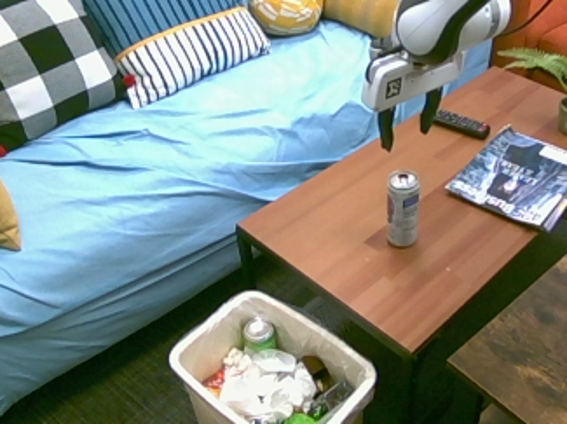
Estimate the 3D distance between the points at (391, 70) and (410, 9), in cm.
15.9
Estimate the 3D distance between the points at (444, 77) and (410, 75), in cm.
8.1
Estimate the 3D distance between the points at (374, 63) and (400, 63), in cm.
4.5
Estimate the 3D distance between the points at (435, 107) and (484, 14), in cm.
27.4
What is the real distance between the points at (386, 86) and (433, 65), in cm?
14.1
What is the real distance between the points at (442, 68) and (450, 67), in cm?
2.1
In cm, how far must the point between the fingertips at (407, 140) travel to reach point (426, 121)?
4.7
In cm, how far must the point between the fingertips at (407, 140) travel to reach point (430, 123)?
4.9
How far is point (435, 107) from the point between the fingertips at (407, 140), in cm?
7.4
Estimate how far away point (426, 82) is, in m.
1.118
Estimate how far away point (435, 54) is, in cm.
90.5
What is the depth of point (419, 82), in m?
1.105
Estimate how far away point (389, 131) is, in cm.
112.8
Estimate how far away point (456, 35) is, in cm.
89.0
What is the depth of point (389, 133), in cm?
113.0
